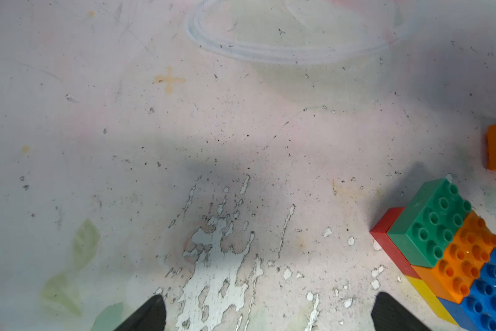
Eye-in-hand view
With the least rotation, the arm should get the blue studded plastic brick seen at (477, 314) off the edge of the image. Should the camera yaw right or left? left
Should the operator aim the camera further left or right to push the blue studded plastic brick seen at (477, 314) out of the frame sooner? left
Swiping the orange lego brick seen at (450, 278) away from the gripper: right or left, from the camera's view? right
